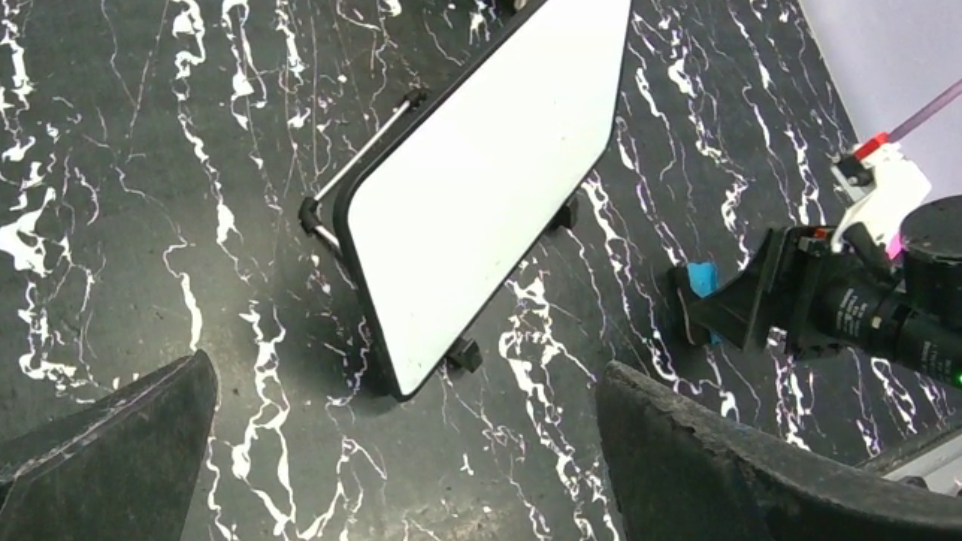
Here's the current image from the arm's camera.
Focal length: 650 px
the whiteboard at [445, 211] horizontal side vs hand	right
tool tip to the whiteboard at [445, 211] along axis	17.7 centimetres
